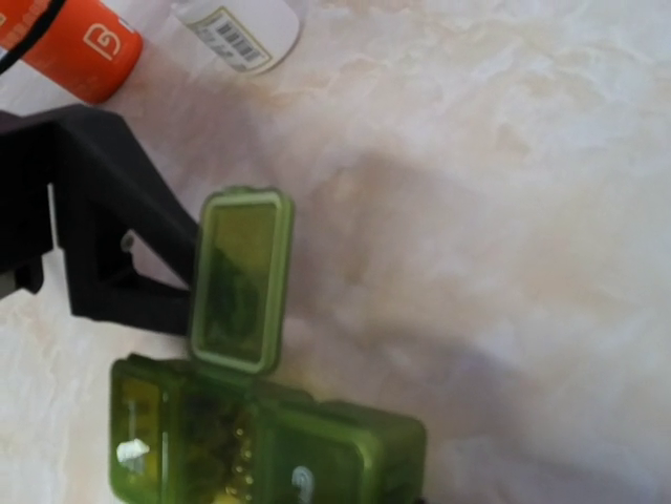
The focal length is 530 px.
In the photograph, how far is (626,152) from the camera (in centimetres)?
11.4

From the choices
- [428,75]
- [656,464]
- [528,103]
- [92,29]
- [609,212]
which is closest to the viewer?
[656,464]

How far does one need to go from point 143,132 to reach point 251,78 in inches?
2.68

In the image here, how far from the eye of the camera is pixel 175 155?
0.22 meters

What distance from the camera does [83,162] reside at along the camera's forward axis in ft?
0.46

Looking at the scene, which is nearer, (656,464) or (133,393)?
(656,464)

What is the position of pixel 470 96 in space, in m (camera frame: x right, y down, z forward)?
(0.040, -0.044, 0.146)

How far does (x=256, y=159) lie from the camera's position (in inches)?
7.38

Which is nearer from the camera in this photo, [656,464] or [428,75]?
[656,464]

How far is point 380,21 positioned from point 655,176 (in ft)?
0.37

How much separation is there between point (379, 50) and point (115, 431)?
143mm

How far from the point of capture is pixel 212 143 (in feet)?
0.68

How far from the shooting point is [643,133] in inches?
4.47

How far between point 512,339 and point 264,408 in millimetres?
56

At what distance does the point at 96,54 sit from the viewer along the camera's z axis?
10.42 inches

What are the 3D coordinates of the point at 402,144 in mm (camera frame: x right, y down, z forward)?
(21, -31, 153)

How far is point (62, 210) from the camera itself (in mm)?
154

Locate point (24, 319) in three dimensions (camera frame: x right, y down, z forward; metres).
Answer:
(-0.153, 0.034, 0.245)

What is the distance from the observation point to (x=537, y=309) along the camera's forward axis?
0.11 metres

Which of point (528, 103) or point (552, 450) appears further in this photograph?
point (528, 103)

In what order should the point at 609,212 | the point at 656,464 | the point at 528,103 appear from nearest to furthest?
1. the point at 656,464
2. the point at 609,212
3. the point at 528,103

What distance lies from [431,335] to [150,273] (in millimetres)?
118

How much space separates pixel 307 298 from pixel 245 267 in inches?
1.47
